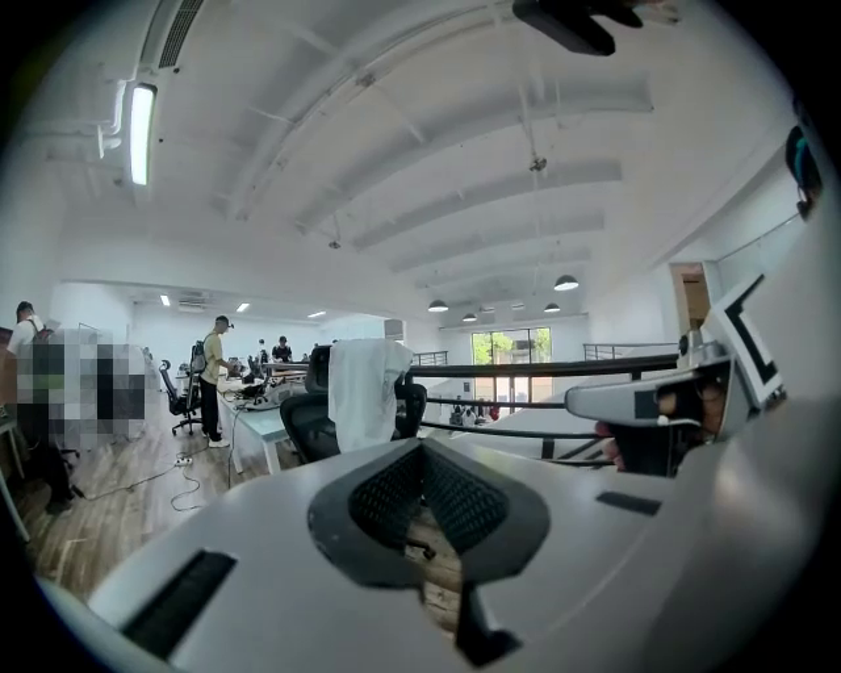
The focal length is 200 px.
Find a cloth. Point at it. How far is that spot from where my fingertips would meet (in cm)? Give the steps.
Where the fingertips would meet: at (434, 430), depth ≈ 11.0 cm
Cloth: at (365, 368), depth ≈ 50.6 cm
Ahead = object depth - fingertip depth = 50.6 - 11.0 = 39.6 cm
Right of the fingertips ≈ -15.3 cm
Down from the fingertips ≈ 2.3 cm
Straight-line distance = √(ahead² + right² + down²) = √(39.6² + (-15.3)² + 2.3²) = 42.5 cm
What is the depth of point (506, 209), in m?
3.169
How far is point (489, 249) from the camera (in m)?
4.348
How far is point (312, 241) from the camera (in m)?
3.671
